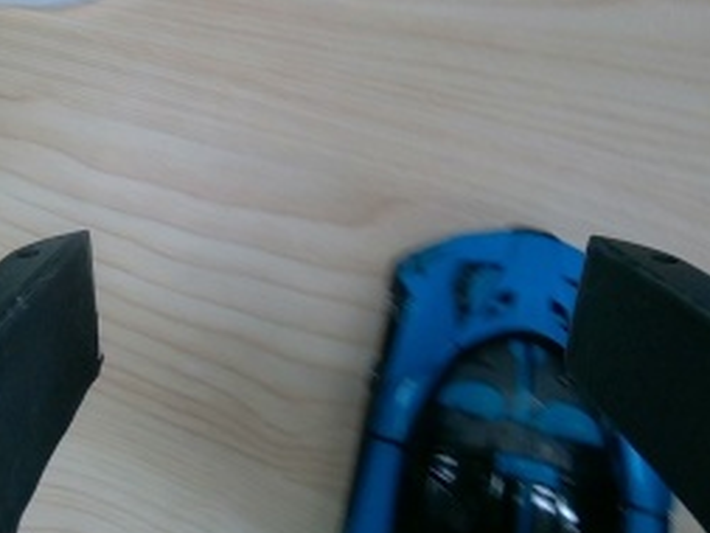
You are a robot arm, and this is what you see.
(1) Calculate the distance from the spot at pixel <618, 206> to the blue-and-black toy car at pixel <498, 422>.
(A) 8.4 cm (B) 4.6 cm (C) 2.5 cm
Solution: A
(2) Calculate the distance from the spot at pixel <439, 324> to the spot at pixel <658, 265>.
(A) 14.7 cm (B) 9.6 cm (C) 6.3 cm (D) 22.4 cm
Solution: C
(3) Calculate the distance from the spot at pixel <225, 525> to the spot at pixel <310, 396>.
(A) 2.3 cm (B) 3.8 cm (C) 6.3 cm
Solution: B
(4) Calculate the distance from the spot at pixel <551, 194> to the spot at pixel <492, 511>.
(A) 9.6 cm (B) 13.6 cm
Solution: A
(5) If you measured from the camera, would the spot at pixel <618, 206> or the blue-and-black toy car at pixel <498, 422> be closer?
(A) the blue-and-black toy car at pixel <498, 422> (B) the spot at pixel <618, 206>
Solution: A
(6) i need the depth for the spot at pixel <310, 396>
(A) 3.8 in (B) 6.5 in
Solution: B
